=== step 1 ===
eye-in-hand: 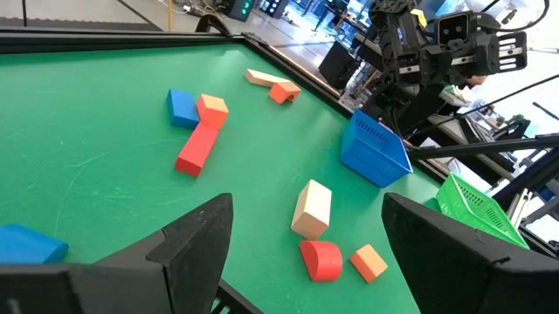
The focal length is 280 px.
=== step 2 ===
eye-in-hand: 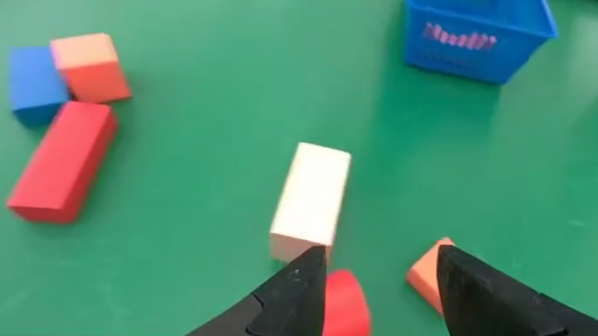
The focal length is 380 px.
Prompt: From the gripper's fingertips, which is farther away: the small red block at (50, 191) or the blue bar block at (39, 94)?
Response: The blue bar block

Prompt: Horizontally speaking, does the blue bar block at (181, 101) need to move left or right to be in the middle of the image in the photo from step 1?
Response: Right

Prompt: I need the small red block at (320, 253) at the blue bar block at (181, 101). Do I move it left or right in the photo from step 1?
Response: Left

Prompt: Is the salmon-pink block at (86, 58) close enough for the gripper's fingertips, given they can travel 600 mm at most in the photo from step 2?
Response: Yes

